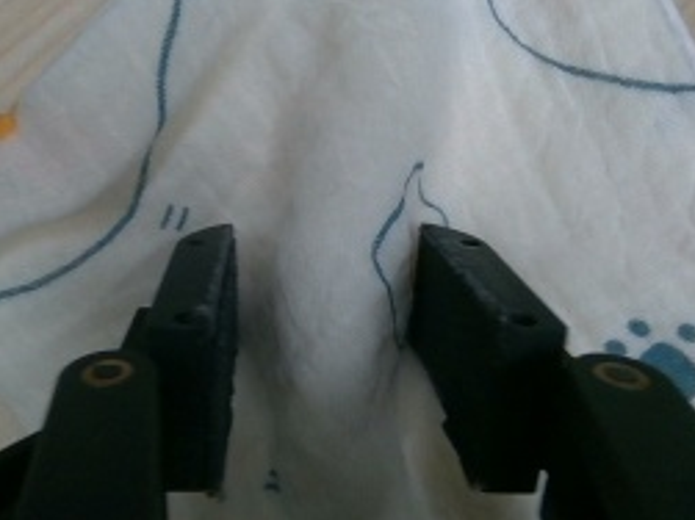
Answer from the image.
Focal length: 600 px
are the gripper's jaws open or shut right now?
they're open, with a gap between them.
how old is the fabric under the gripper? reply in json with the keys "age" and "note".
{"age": null, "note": "can't tell how old the fabric is from a photo"}
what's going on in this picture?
two black gripper jaws are held over a rumpled whitish cloth printed with blue lines and a blue paw print.
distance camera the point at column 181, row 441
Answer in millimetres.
roughly 72mm
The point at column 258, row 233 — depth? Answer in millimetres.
roughly 95mm
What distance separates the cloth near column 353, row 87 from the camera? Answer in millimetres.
roughly 96mm
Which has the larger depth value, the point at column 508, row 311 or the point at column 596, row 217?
the point at column 596, row 217
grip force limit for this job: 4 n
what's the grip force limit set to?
4 n
